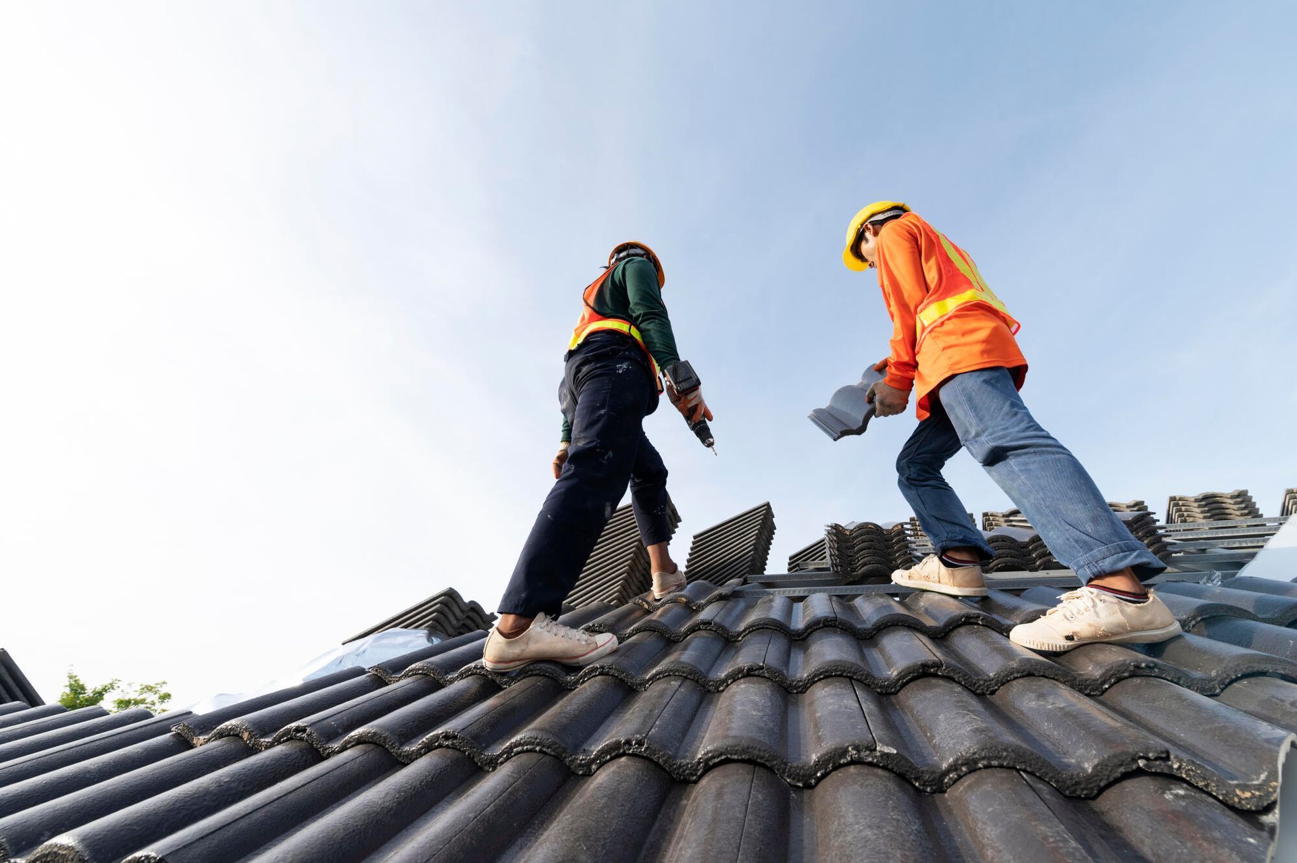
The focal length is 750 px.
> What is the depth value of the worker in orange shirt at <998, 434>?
2.217 m.
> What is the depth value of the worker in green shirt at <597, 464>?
2.506 m.
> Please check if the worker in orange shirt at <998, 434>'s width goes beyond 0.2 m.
Yes.
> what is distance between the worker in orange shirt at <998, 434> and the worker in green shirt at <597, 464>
1.245 m.
